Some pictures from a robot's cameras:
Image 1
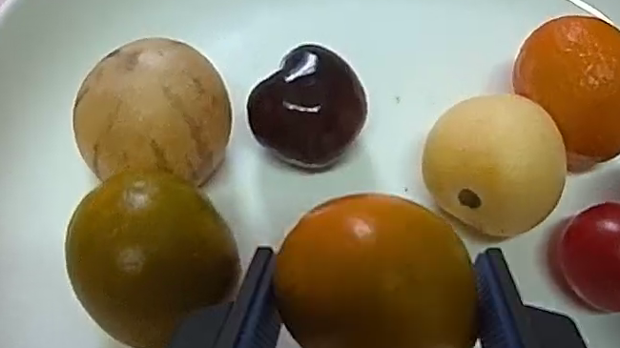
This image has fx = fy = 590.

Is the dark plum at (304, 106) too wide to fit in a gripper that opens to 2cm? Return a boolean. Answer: true
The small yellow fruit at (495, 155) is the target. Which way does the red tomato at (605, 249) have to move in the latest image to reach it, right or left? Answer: left
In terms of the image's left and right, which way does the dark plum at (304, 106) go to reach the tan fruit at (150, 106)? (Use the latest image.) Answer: left
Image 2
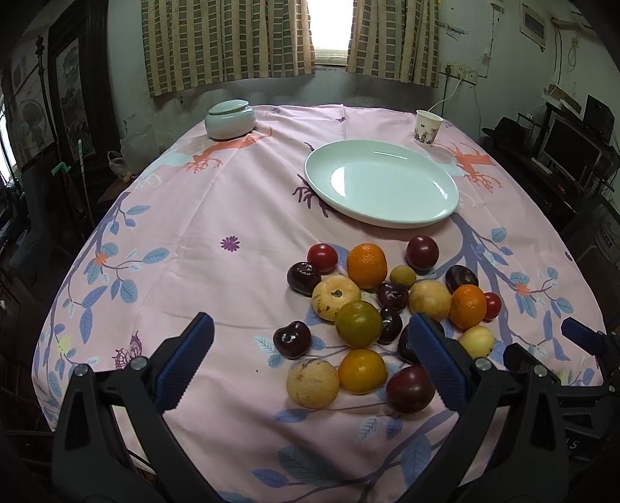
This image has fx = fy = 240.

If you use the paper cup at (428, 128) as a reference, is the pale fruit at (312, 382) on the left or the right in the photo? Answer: left
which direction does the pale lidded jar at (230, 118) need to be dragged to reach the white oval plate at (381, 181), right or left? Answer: right
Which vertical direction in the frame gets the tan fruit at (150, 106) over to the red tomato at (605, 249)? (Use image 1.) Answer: down
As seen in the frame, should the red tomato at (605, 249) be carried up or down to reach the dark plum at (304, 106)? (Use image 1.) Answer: up
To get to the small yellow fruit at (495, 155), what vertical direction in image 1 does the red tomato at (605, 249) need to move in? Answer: up
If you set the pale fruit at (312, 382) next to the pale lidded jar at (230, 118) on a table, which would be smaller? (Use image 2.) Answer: the pale fruit
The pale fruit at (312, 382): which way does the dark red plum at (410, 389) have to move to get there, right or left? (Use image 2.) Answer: left
